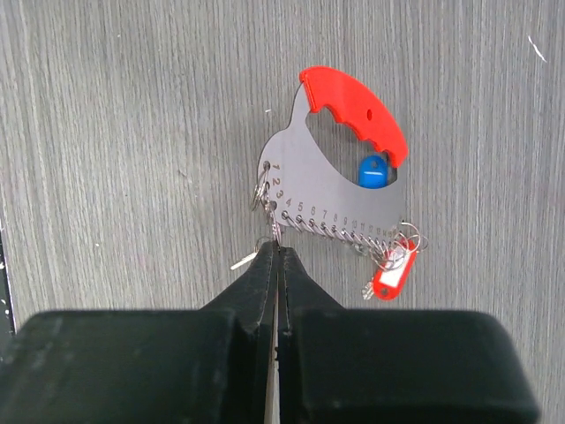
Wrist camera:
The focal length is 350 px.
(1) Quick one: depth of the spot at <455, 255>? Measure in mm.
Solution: 262 mm
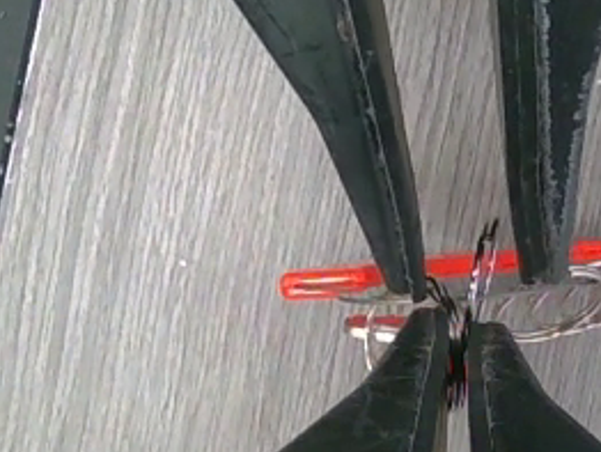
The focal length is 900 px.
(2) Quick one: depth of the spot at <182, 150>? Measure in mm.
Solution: 288 mm
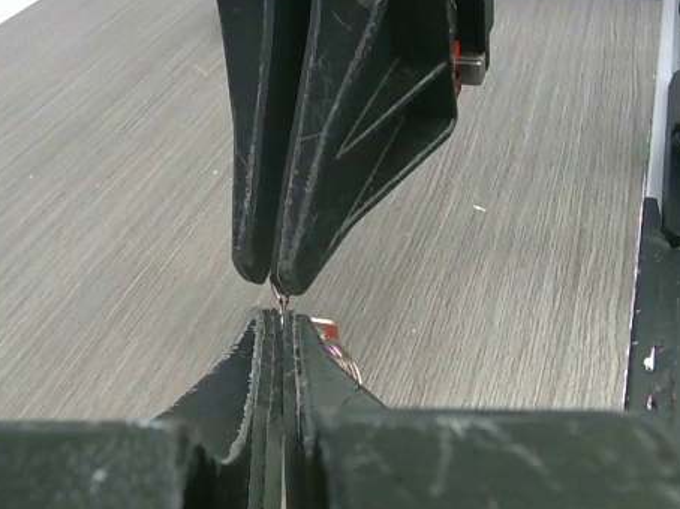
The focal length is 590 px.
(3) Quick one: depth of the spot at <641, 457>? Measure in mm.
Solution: 34 mm
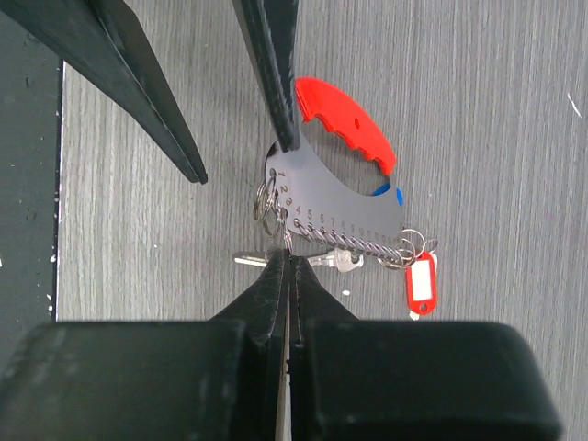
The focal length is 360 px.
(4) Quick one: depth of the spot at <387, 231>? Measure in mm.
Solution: 228 mm
